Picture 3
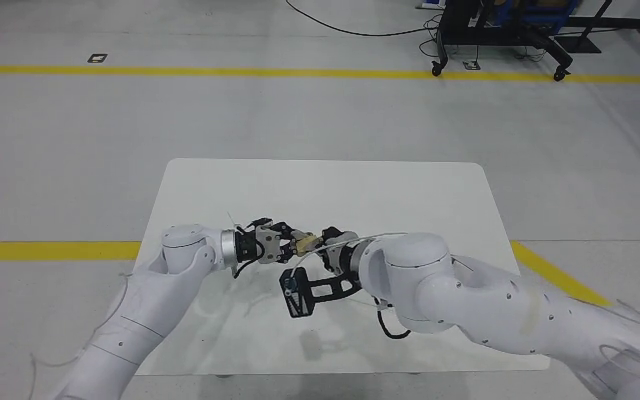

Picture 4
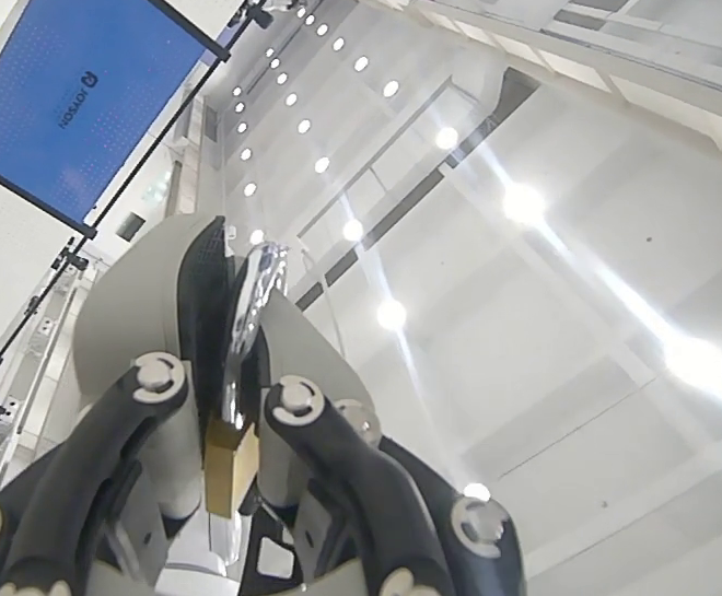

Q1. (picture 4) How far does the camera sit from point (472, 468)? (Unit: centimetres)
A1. 793

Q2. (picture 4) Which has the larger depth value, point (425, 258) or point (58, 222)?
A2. point (425, 258)

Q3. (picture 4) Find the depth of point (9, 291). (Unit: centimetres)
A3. 381

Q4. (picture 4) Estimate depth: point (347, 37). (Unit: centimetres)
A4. 1073

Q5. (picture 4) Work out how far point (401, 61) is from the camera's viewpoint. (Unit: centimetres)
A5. 991

